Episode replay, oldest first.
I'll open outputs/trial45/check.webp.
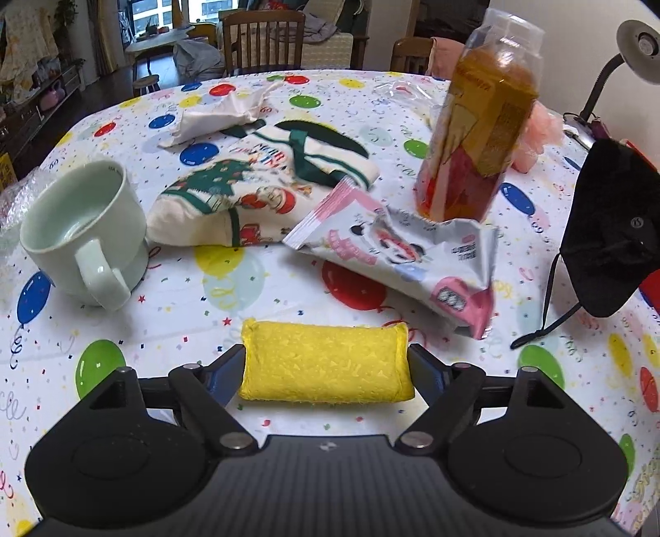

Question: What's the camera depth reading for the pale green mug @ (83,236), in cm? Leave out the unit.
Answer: 12.1

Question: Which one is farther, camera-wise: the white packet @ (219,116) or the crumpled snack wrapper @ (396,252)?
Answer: white packet

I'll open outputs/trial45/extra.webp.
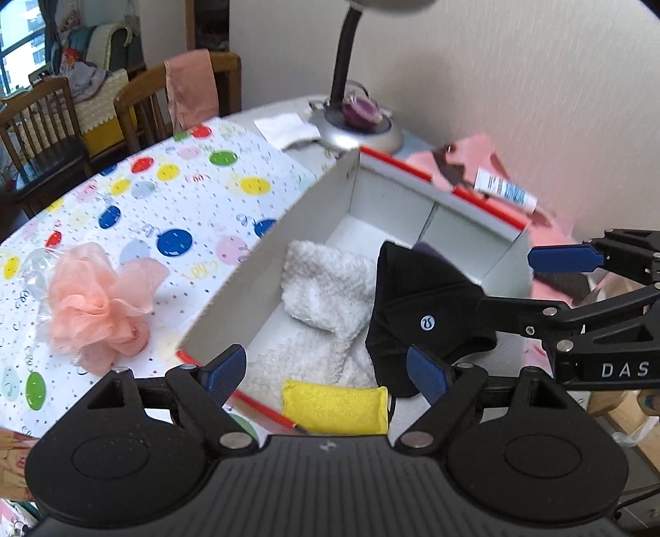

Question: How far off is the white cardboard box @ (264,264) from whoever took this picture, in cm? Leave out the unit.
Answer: 23.7

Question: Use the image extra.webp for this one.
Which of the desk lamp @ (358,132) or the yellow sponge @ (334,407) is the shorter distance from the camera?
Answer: yellow sponge

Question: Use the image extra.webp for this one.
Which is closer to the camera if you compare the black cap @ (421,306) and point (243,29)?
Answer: black cap @ (421,306)

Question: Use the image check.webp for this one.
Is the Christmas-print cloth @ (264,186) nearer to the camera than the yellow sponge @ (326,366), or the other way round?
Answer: yellow sponge

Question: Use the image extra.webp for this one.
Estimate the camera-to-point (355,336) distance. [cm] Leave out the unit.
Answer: 26.1

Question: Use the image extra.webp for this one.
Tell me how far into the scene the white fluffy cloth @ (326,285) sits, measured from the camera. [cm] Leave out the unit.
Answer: 28.1

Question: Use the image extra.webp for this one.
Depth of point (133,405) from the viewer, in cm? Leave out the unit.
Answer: 6.4

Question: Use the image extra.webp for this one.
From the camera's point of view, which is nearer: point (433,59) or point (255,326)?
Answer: point (255,326)

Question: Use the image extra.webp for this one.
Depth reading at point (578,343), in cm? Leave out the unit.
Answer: 8.2

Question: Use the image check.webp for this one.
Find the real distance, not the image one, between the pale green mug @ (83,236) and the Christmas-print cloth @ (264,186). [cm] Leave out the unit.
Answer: 11.7

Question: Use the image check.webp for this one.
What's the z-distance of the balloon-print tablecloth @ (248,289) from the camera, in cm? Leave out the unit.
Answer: 19.5

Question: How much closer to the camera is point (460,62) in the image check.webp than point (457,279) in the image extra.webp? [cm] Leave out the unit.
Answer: 8.4

